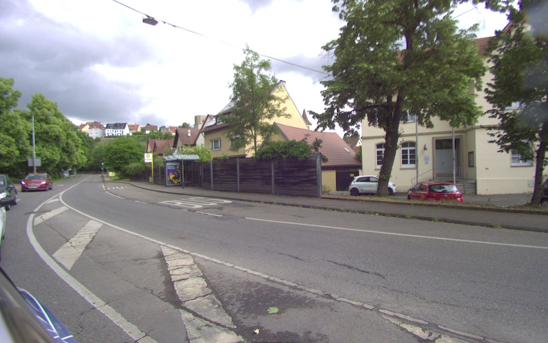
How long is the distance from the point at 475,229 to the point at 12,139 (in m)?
44.6

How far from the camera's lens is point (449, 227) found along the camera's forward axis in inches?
283

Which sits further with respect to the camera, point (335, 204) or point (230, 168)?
point (230, 168)

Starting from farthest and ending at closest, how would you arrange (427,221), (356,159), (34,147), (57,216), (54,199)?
(34,147) > (356,159) > (54,199) > (57,216) > (427,221)

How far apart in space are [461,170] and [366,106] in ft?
40.4

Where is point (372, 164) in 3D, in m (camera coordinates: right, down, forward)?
(8.88, -0.49, 24.56)

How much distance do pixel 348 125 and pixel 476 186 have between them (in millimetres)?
11947

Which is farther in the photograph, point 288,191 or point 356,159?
point 356,159

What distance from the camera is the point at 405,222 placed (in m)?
7.84

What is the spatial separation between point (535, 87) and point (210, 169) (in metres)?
16.9

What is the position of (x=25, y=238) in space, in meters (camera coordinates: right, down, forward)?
(-5.90, 1.59, 6.88)

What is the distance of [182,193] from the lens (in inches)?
748

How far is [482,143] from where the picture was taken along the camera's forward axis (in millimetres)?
19503

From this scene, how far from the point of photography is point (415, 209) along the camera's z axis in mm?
9280

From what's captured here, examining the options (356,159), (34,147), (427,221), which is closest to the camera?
(427,221)

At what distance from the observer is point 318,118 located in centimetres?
1514

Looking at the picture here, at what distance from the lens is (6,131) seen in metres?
33.9

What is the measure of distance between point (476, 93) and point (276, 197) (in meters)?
9.98

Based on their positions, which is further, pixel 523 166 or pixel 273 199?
pixel 523 166

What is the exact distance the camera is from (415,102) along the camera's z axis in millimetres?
13967

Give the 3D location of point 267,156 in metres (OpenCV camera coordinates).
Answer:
(-0.10, -0.75, 15.31)

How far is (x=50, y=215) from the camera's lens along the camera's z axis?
10675 millimetres

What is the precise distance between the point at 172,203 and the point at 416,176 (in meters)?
19.1
